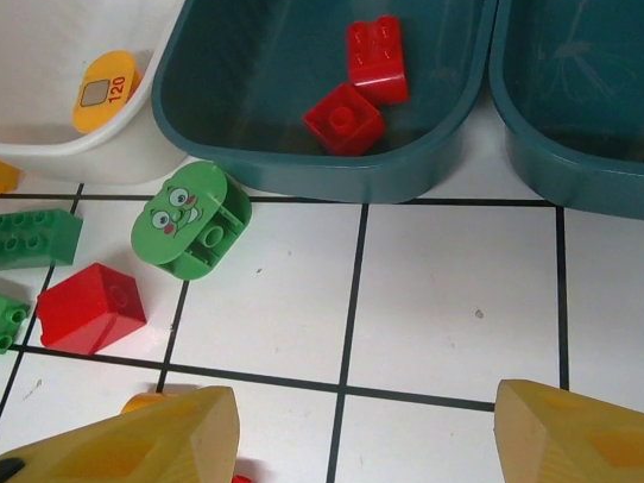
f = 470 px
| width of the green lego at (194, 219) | 5.9 cm. |
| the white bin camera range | 35.0 cm. |
